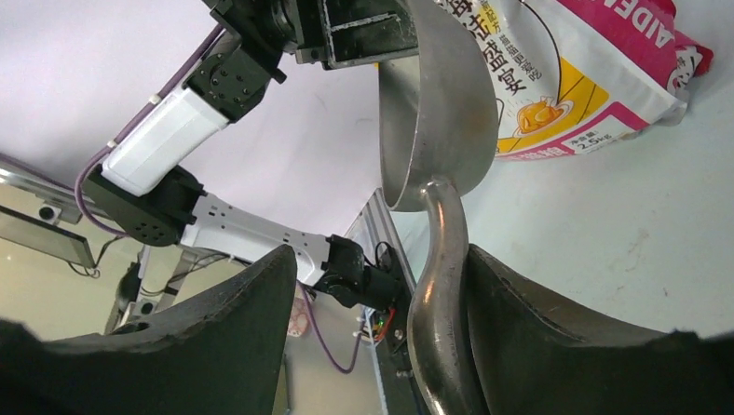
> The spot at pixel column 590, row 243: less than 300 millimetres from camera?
No.
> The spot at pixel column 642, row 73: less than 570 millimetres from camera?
Yes.
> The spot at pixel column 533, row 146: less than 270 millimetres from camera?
No.
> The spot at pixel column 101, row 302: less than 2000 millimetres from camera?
Yes.
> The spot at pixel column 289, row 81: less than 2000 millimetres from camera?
Yes.
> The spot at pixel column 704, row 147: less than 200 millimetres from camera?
No.
